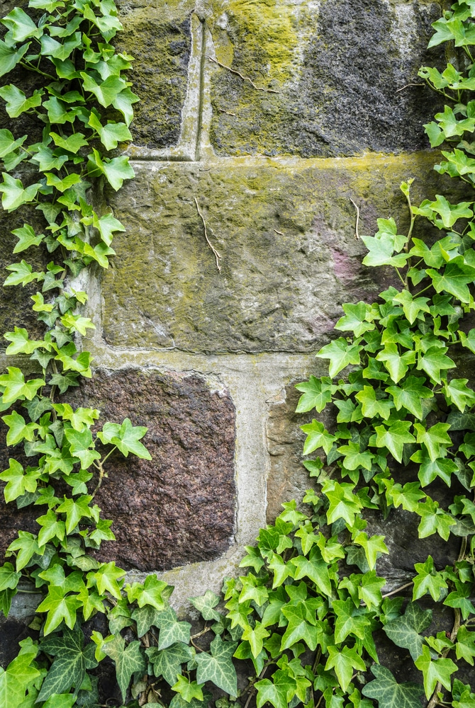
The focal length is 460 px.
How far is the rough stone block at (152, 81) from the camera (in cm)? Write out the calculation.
Endpoints: (155, 0), (155, 147)
Actual span: about 28.5 cm
Apparent span = 147 - 0 = 147 px
Distance = focal length * actual span / apparent span = 460 * 28.5 / 147 = 89.2 cm
